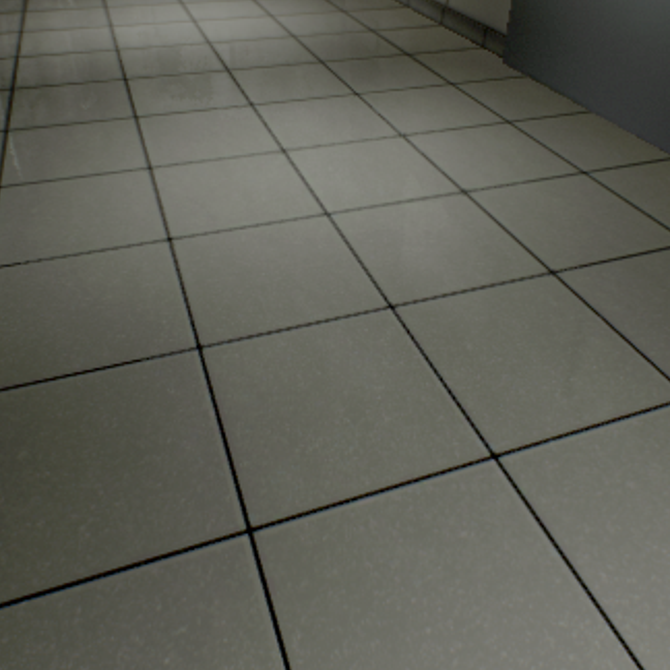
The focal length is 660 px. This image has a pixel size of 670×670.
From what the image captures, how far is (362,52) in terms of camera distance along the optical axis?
11.2 ft

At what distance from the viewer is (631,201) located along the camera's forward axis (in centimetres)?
221

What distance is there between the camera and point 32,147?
2.41 meters

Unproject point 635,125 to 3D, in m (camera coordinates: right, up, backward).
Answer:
(1.23, 0.87, -2.61)

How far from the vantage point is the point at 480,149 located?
250 cm

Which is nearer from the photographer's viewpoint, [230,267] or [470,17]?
[230,267]

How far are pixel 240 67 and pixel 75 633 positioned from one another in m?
2.76

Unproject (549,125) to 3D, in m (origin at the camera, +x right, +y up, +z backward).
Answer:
(0.91, 0.90, -2.71)

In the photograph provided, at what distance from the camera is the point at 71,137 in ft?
8.16

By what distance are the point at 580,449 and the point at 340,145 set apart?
1.53m

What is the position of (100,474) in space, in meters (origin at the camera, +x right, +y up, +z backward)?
(-0.45, -0.25, -1.33)

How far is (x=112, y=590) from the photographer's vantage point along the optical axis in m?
1.17

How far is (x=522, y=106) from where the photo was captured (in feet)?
9.41

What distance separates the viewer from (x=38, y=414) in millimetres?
1438

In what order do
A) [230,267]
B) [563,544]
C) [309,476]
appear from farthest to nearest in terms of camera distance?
[230,267] > [309,476] > [563,544]

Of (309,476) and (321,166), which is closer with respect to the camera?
(309,476)

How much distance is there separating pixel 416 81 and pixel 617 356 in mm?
1968

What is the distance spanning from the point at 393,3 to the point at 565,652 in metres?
4.28

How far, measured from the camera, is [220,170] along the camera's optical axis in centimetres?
231

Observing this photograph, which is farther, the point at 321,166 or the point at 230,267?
the point at 321,166

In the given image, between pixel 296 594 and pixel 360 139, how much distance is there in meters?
1.83

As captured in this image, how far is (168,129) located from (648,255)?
1.82 metres

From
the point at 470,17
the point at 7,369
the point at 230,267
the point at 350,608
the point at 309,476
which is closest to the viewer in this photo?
the point at 350,608
